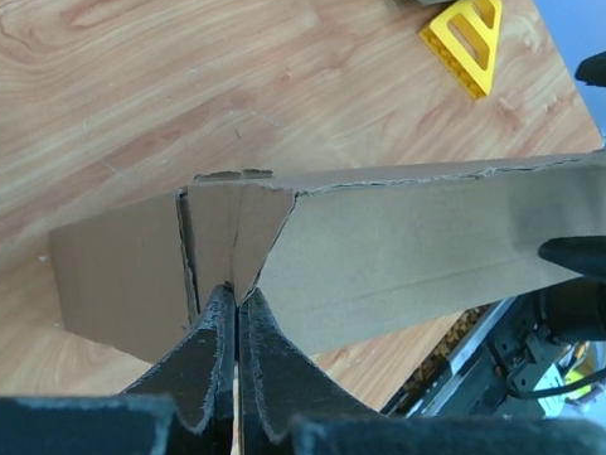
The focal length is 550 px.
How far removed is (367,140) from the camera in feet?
1.577

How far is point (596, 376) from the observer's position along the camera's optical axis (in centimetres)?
52.7

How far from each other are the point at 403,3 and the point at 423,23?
2.9 cm

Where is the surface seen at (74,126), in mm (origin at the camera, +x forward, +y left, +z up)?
(330, 144, 64)

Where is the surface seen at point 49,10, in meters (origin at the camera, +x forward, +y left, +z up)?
(0.334, 0.163, 0.140)

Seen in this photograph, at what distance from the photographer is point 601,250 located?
227 millimetres

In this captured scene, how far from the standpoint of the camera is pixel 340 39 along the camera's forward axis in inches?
19.04

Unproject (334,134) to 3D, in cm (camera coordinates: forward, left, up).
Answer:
(45.9, -2.4, 7.7)

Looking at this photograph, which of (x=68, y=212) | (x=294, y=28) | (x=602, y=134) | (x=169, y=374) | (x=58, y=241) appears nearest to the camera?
(x=169, y=374)

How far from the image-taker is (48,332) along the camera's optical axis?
300 millimetres

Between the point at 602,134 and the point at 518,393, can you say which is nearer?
the point at 518,393

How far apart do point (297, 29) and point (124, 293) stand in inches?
12.34

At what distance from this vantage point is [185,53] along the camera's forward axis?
0.388 meters

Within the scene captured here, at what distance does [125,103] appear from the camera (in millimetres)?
354

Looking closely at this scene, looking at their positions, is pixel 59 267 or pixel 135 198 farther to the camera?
pixel 135 198

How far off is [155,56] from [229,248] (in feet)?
0.896

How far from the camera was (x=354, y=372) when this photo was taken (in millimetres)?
427

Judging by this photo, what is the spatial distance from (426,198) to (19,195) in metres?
0.230

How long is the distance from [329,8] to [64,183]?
286 mm

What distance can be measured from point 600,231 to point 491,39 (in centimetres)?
36.5

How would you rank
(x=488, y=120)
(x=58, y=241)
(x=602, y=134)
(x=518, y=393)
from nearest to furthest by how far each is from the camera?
(x=58, y=241) < (x=518, y=393) < (x=488, y=120) < (x=602, y=134)

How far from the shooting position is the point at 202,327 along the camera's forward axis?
108 mm

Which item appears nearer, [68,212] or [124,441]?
[124,441]
